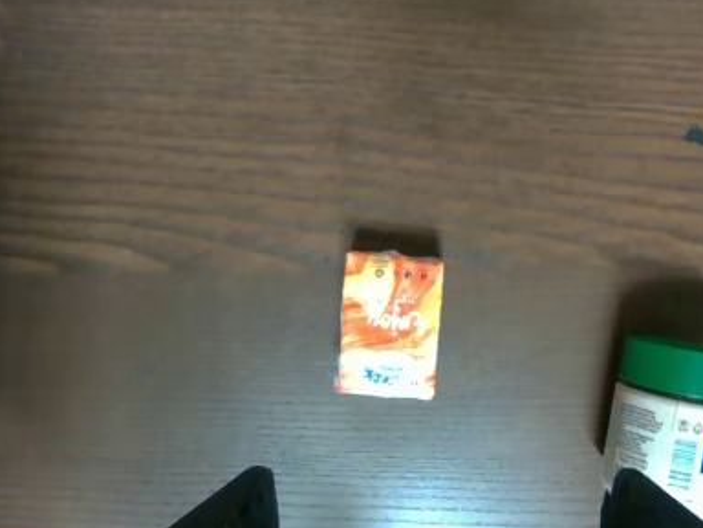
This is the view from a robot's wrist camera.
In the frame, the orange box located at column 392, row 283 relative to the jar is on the left.
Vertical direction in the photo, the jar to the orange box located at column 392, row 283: up.
